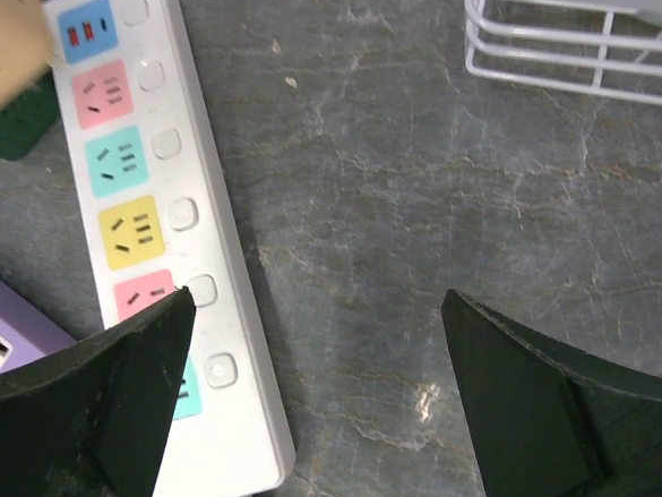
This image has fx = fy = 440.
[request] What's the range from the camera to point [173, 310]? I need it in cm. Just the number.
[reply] 13.2
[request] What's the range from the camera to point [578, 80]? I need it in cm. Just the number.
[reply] 24.0
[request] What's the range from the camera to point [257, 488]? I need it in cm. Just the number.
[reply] 21.5
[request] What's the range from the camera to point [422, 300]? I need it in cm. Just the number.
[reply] 24.1
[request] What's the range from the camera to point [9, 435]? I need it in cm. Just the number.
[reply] 6.4
